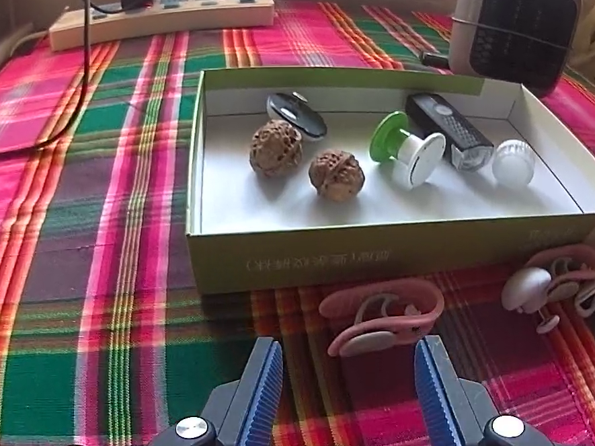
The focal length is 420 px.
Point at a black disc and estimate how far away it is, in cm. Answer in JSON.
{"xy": [297, 115], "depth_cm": 23.4}
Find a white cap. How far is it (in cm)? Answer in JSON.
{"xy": [513, 162], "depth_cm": 23.3}
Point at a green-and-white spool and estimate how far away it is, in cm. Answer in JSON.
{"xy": [408, 152], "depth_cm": 22.0}
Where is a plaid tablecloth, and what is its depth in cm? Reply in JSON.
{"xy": [31, 337], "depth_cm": 13.6}
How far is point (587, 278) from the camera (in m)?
0.187
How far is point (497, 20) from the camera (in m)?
0.304
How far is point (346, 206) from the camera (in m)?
0.213
